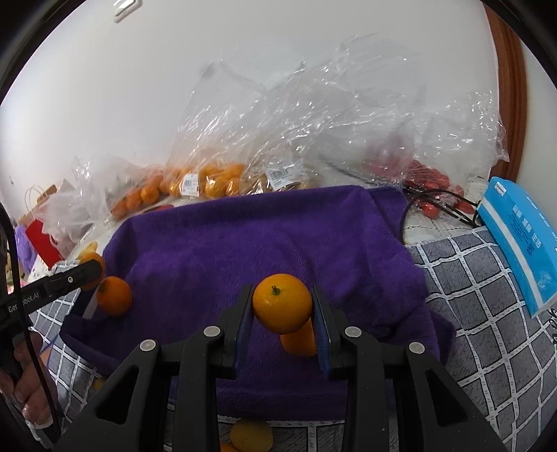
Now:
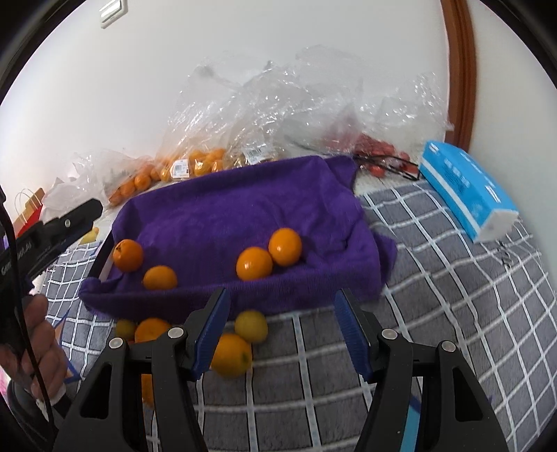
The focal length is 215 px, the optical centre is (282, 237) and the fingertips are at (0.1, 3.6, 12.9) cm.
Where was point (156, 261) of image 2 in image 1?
[146, 307]
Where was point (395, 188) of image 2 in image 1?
[453, 238]
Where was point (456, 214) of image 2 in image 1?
[519, 280]
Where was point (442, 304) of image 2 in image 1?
[490, 411]
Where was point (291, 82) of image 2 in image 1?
[332, 82]
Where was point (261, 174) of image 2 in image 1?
[286, 205]
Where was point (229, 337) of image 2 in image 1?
[228, 446]
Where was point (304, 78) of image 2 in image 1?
[350, 78]
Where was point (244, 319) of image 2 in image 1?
[242, 431]
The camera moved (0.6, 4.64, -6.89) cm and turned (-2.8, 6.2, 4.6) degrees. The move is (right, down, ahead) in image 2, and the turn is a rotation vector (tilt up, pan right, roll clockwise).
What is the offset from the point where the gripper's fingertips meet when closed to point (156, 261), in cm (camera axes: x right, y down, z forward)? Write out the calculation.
Match in image 1: (146, 307)
Lens distortion: too large to triangulate
Depth ≈ 23.3 cm
Right of the camera ≈ -15.7 cm
Down from the camera ≈ 3.0 cm
From the fingertips = (right, down, depth) - fingertips = (-15.7, 3.0, 23.3) - (0.1, 3.6, 12.9) = (-15.8, -0.6, 10.4) cm
Would the fingertips close on that exact spot? no
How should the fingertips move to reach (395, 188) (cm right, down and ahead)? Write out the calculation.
Match in image 1: (453, 238)
Lens distortion: too large to triangulate
Depth ≈ 26.6 cm
Right of the camera ≈ 15.8 cm
Down from the camera ≈ -6.9 cm
From the fingertips = (right, down, depth) - fingertips = (15.8, -6.9, 26.6) - (0.1, 3.6, 12.9) = (15.7, -10.5, 13.7) cm
Would the fingertips close on that exact spot? no
